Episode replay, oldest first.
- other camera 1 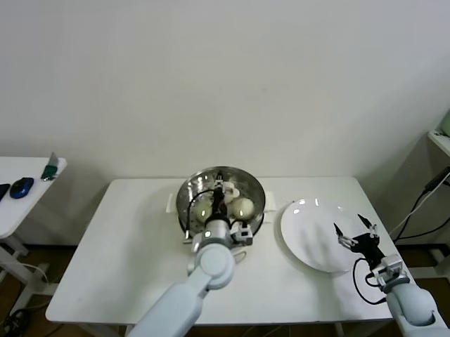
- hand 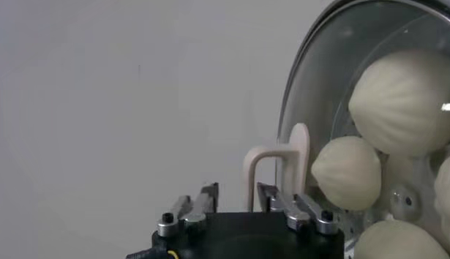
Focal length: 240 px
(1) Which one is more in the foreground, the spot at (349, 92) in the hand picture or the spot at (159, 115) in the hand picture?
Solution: spot at (349, 92) in the hand picture
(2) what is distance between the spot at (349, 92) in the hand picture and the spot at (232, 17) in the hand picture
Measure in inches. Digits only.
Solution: 11.5
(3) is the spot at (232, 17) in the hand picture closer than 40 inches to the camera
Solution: yes
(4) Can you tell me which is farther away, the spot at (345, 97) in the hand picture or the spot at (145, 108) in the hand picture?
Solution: spot at (145, 108) in the hand picture
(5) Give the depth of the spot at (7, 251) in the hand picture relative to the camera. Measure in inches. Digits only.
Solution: 18.9
